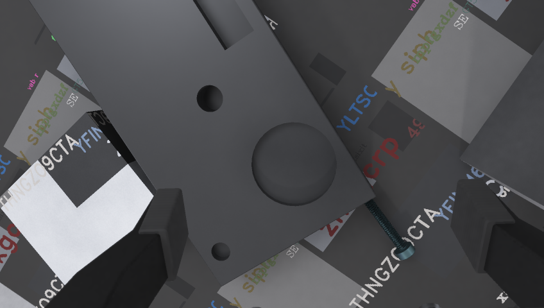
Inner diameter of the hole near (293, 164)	4.6 centimeters
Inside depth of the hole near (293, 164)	0.5 centimeters
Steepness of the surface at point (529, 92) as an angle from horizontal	90 deg
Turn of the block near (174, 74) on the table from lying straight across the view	57 deg
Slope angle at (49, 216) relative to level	13 deg
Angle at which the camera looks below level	79 deg
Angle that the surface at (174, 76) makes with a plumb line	90 deg
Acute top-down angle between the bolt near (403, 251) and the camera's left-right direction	53 deg
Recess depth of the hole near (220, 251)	0.6 centimeters
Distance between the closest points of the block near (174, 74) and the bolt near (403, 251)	0.3 centimeters
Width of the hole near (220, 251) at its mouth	1.1 centimeters
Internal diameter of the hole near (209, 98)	1.4 centimeters
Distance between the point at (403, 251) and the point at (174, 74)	16.3 centimeters
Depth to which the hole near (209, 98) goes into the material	1.6 centimeters
